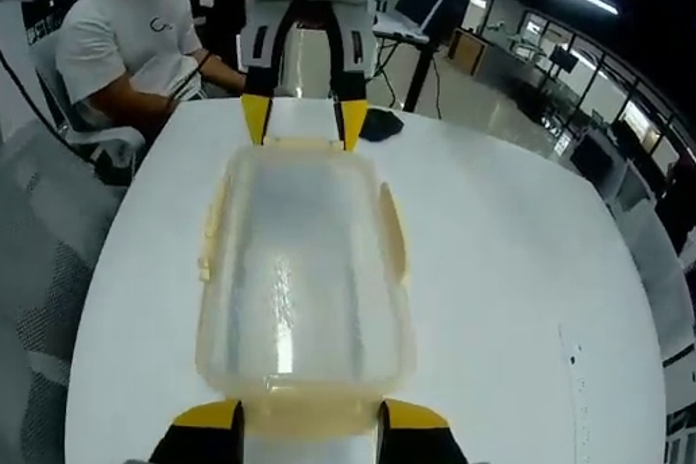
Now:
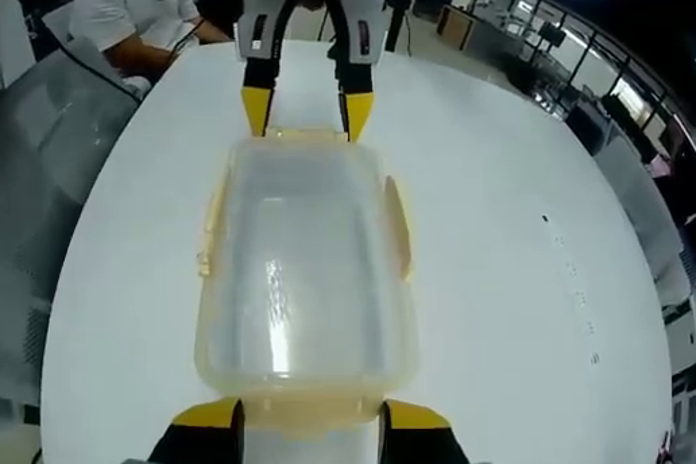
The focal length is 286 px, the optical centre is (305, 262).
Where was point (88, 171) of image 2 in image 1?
[65, 311]
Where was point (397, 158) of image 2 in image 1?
[432, 324]
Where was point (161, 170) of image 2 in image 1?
[148, 346]
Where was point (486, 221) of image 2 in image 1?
[513, 392]
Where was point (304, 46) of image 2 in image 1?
[320, 110]
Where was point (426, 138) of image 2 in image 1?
[466, 277]
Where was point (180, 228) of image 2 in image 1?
hidden
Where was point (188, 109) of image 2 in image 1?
[174, 232]
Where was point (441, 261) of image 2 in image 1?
hidden
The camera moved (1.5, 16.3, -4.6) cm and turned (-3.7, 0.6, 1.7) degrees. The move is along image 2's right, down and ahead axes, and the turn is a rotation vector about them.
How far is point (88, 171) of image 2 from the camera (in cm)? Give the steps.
In image 1: (65, 311)
Lens distortion: too large to triangulate
Depth by eye ≈ 27.2 cm
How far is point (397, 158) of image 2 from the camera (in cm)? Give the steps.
In image 1: (432, 324)
Lens distortion: too large to triangulate
Depth by eye ≈ 30.7 cm
